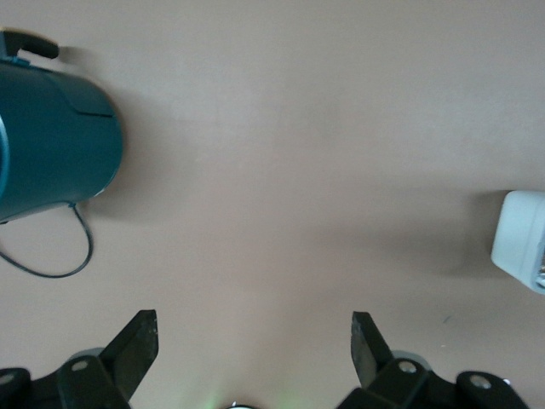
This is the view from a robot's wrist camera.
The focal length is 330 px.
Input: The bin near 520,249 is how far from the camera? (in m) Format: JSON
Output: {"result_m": 0.523}
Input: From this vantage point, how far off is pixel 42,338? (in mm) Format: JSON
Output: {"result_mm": 698}
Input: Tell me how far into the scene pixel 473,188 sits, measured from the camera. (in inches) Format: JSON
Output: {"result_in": 23.1}
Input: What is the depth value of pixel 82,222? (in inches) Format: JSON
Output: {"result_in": 25.0}
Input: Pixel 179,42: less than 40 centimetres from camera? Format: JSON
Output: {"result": false}
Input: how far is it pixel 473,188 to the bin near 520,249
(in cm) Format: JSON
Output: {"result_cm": 12.4}
